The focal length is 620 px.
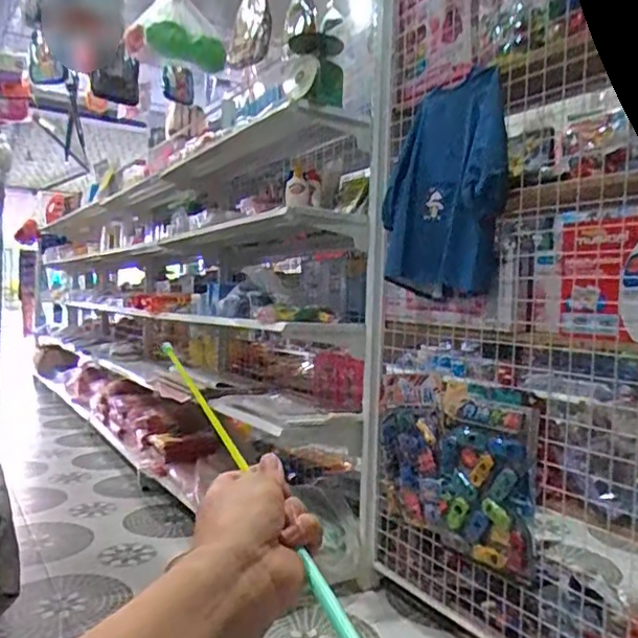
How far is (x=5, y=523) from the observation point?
4.957 ft

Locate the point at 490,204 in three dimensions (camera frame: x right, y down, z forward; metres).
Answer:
(0.382, -0.256, 1.381)

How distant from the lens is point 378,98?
176.2 cm

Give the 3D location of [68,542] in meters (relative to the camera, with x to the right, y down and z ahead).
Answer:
(-0.845, 0.753, 2.085)

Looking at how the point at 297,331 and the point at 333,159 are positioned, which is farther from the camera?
the point at 333,159

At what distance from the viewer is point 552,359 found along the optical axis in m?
1.302

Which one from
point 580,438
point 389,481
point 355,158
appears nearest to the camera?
point 580,438

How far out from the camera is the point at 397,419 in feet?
5.584

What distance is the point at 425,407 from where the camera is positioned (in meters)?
1.602

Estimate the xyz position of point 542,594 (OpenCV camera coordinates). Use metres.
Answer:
(0.478, 0.591, 1.325)

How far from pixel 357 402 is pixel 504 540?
2.589ft

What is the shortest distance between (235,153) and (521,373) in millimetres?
1410

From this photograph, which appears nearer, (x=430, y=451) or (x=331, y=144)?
(x=430, y=451)

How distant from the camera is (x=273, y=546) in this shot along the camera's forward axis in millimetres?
372

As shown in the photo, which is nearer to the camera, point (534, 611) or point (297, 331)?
point (534, 611)

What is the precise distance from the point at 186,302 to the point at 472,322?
1.482m

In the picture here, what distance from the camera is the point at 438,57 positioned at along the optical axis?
5.345 feet

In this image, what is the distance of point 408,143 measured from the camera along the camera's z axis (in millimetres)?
1600

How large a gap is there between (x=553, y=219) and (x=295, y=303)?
29.44 inches

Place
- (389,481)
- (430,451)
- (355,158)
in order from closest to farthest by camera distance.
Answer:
1. (430,451)
2. (389,481)
3. (355,158)

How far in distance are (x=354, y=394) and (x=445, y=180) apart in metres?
0.865

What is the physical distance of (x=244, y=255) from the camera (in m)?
2.676

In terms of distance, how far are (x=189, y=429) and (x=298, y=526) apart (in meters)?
2.289
